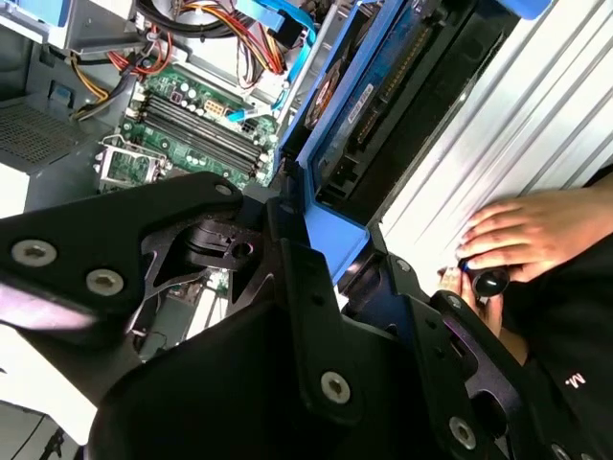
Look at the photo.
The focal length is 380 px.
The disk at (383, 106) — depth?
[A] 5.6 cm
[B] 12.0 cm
B
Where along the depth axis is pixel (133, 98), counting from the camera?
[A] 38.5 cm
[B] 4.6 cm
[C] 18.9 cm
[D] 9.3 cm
A
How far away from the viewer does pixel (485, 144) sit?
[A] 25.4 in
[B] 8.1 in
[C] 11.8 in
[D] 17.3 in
D
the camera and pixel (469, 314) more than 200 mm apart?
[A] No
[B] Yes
A
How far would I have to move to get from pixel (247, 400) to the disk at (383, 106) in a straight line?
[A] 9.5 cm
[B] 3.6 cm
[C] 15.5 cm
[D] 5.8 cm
A
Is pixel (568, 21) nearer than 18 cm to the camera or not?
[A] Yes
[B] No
B
